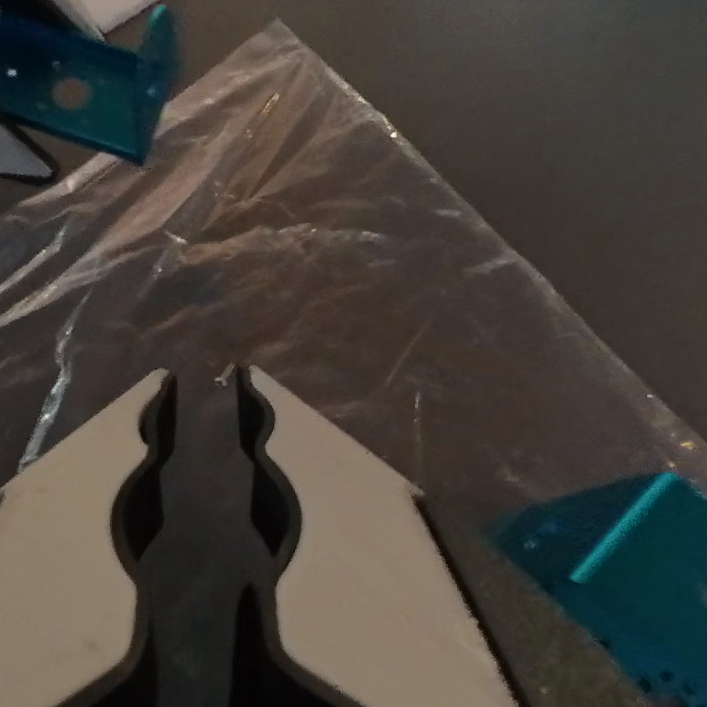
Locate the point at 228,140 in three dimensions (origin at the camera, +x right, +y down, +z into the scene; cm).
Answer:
(-3.8, -5.9, 18.8)

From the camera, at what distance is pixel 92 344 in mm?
159

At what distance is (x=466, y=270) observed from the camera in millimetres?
187

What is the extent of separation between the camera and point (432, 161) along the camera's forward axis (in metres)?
0.20

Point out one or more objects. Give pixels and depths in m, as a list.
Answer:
- plastic bag (277, 240): 0.180 m

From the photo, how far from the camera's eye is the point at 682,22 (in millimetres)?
227

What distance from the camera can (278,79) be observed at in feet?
0.65

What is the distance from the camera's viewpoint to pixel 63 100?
0.14 m

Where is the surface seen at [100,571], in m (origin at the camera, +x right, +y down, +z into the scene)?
(-0.032, 0.028, 0.074)

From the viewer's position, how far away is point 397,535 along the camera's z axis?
8.8 cm

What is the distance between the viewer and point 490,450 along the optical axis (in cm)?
17.0
